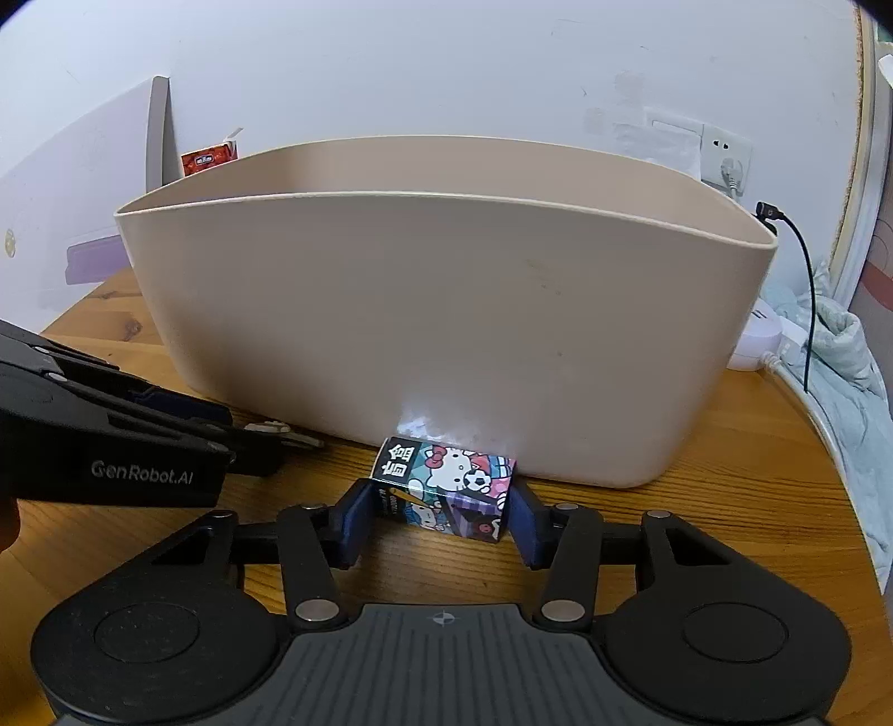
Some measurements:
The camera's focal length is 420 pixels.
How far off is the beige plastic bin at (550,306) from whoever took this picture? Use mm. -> 110 mm
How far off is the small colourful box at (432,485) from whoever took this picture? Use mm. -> 131 mm
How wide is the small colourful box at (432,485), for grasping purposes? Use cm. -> 3.2 cm
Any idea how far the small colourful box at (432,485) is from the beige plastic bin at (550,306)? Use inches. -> 2.6 in
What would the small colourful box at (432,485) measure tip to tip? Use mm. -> 45 mm
